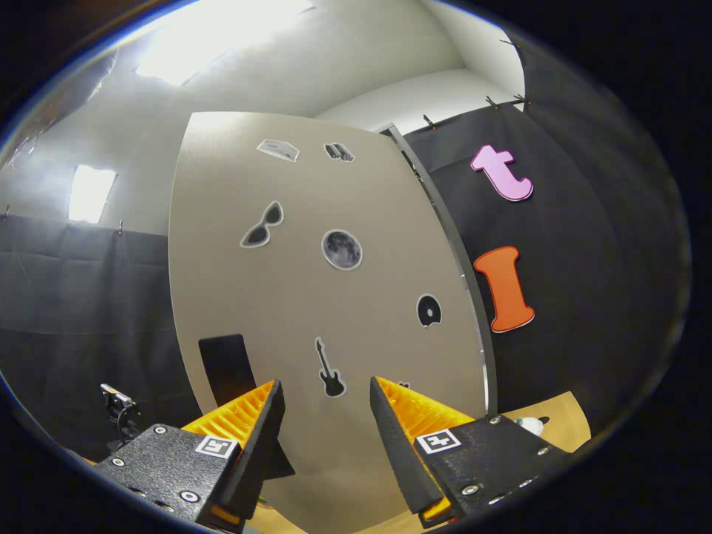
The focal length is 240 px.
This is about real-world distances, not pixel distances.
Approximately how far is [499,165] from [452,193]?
0.774 feet

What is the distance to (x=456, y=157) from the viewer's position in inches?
28.84

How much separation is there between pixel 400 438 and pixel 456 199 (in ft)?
2.660

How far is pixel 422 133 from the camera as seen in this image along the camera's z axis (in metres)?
0.787

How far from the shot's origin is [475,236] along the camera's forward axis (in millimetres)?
700

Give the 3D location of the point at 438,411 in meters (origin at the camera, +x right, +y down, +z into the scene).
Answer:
(0.044, 0.078, 0.090)

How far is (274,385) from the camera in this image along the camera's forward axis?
4.89 inches

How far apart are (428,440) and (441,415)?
28 millimetres

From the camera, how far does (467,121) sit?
0.707m

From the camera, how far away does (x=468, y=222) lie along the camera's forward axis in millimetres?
713

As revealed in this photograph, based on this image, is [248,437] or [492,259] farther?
[492,259]

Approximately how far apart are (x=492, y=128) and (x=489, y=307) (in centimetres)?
75.5

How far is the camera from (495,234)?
0.668 metres

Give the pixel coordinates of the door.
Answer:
(320,297)

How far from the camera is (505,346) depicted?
1.989 feet

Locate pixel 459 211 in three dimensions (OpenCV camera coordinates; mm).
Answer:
(354, -212, 728)

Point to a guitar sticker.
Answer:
[330,371]
